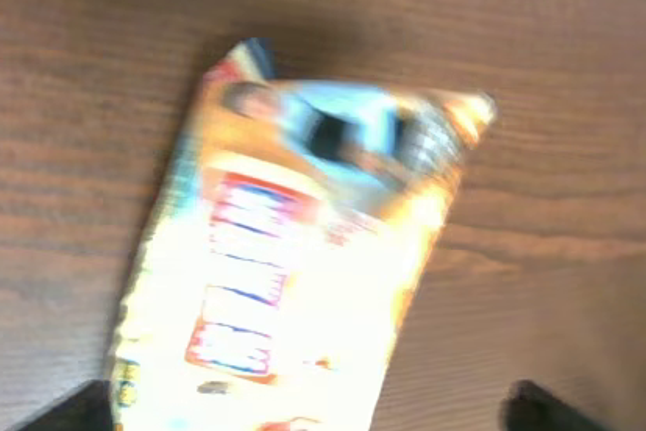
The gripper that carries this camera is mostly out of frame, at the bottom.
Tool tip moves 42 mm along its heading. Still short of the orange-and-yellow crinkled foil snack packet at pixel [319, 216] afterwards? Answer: Yes
